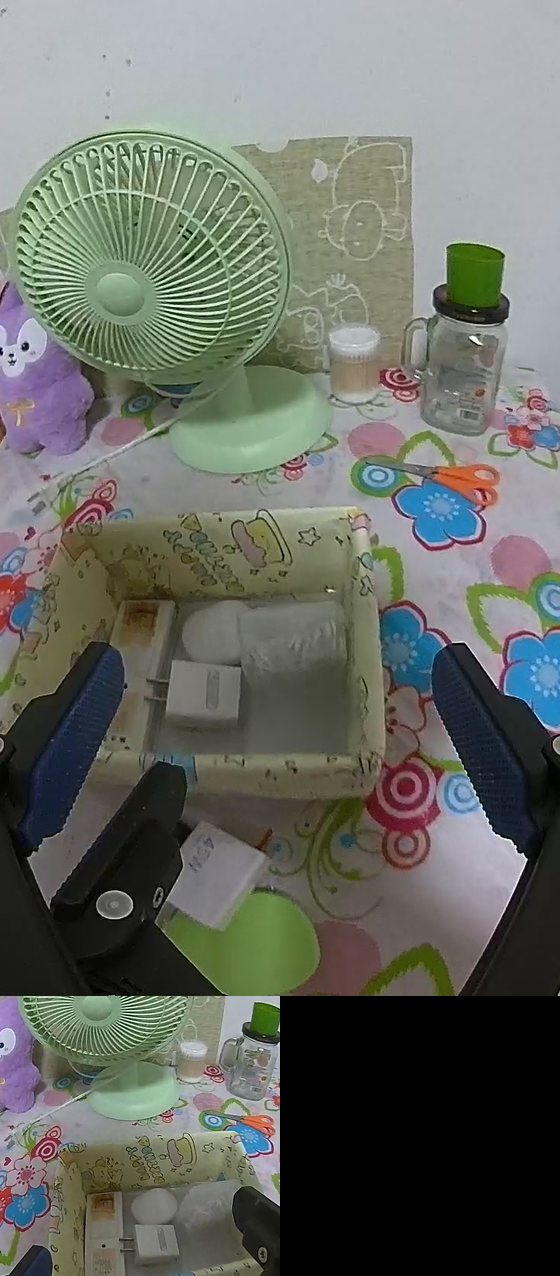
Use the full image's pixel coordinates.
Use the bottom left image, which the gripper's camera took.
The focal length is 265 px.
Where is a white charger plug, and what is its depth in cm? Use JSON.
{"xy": [157, 1244], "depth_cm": 27.0}
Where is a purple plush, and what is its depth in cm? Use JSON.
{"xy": [4, 1061], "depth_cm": 37.5}
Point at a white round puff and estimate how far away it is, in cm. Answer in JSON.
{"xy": [154, 1206], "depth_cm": 30.7}
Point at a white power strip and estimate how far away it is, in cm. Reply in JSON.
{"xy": [104, 1237], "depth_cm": 27.9}
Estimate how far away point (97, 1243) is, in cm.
27.6
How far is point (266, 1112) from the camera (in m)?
0.462
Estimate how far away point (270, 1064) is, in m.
0.414
